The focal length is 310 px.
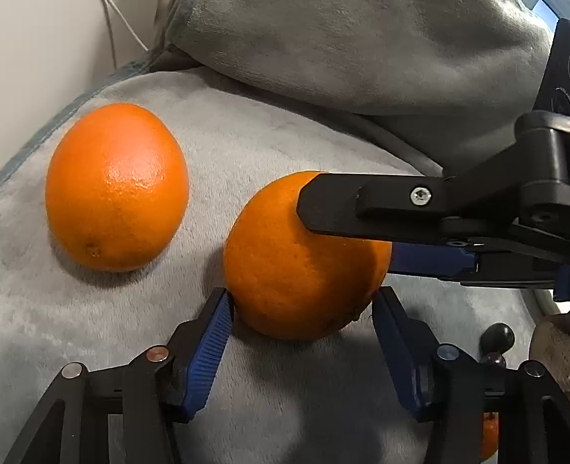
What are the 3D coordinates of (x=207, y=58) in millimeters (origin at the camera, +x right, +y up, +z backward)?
(-62, 132, -205)

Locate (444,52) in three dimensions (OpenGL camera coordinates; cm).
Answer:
(12.7, 14.3, -19.3)

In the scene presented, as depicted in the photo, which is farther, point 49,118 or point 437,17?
point 437,17

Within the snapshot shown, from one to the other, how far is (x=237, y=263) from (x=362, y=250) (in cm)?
4.4

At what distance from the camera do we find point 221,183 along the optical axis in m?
0.173

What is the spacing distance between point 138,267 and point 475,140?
30.4cm

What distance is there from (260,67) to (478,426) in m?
0.247

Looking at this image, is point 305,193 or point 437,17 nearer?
point 305,193

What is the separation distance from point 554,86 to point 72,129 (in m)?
0.214

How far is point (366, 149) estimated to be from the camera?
0.837ft

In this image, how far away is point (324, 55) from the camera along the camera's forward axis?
0.209 metres

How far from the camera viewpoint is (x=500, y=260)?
11.6 centimetres

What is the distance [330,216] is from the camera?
0.090 meters

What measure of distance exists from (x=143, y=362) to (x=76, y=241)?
5.0 cm

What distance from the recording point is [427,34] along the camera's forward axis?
0.614 ft

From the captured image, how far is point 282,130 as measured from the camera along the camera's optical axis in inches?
8.85

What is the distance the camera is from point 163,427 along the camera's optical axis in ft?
0.176

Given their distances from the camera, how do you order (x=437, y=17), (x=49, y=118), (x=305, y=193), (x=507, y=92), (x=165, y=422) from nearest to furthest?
(x=165, y=422)
(x=305, y=193)
(x=49, y=118)
(x=437, y=17)
(x=507, y=92)

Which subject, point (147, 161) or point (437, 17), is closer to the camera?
point (147, 161)

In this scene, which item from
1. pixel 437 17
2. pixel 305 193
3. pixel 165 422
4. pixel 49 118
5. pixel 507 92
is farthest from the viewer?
pixel 507 92

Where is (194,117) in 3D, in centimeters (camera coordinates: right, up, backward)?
(-6.4, 7.9, -19.7)

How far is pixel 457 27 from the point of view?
0.571 ft

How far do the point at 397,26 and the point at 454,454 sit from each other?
255 mm
